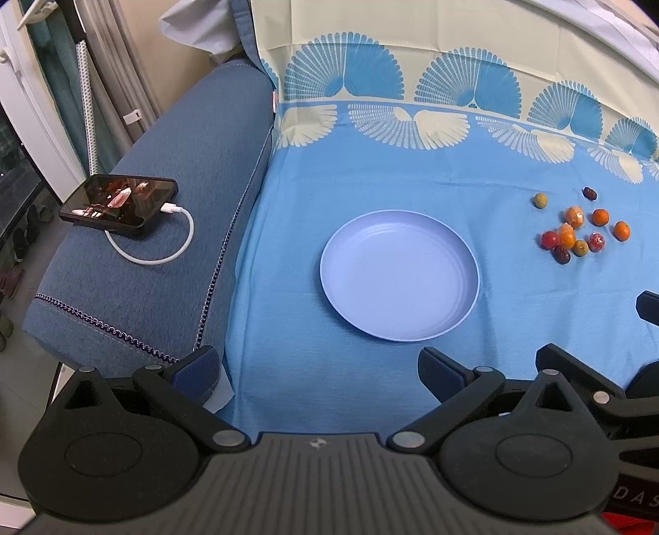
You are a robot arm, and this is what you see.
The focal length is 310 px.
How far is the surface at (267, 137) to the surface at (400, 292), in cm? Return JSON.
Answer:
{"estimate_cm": 40.7}
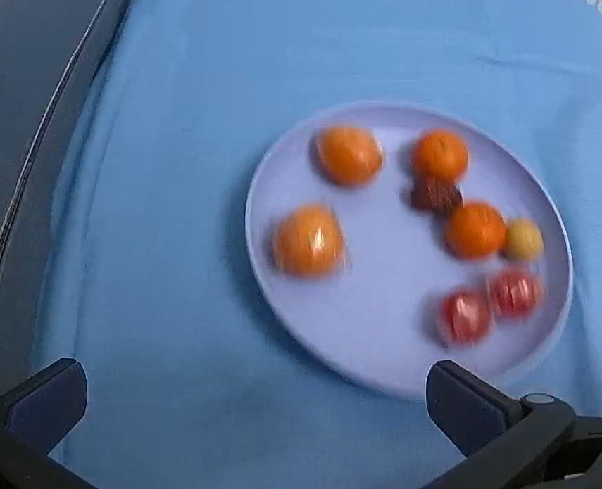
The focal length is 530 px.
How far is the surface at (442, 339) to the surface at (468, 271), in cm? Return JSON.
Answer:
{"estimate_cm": 4.9}
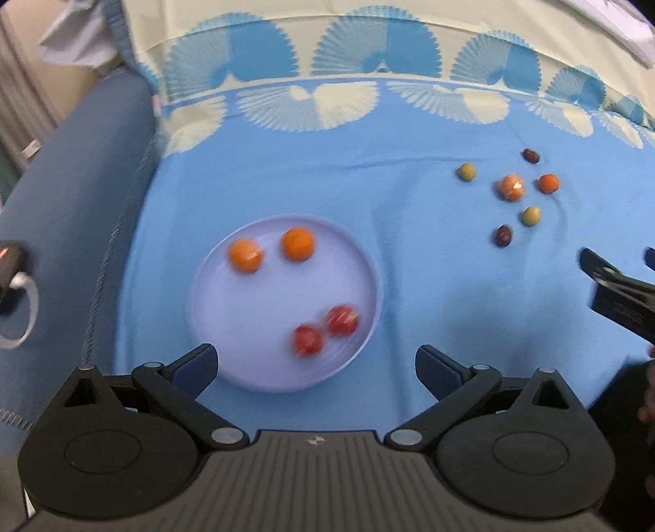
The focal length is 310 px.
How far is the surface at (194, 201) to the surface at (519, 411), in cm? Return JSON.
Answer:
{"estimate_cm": 44.8}
